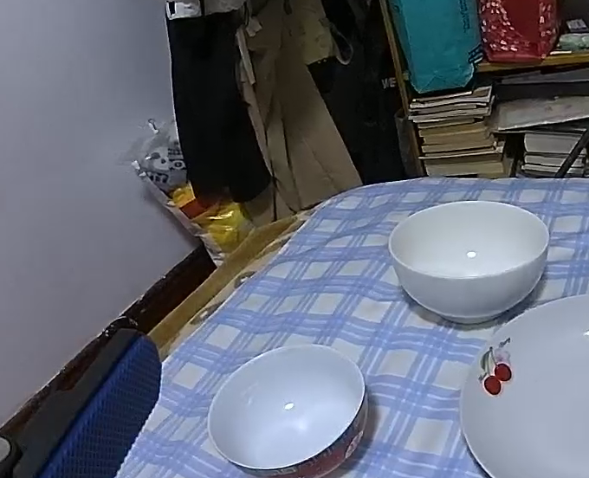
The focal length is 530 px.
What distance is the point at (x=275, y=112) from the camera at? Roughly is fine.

~124 cm

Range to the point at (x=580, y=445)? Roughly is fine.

~29 cm

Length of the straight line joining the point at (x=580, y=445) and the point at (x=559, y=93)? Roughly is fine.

~102 cm

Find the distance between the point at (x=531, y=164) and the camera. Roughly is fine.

~116 cm

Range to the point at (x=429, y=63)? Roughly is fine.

~109 cm

